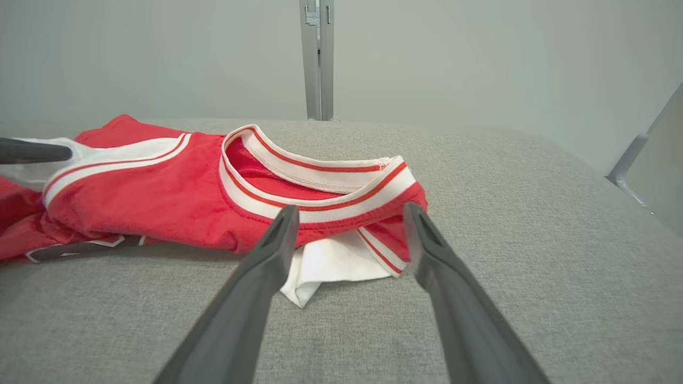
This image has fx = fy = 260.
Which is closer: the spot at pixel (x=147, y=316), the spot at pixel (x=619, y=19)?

The spot at pixel (x=147, y=316).

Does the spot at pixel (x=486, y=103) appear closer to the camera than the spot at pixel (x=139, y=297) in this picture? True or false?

False.

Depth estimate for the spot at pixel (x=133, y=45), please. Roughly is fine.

Approx. 63 centimetres.

